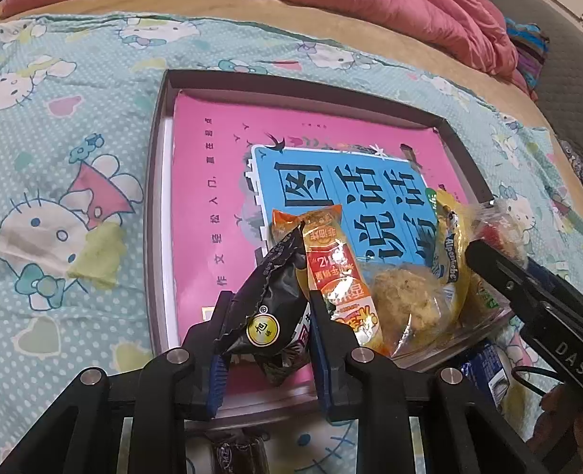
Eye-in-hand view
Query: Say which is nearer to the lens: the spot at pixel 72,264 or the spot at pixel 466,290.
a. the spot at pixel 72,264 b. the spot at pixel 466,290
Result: a
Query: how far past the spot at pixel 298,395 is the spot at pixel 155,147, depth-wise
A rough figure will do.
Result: 3 cm.
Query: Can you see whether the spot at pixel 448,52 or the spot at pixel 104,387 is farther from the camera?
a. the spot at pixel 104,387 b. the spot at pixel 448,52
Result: b
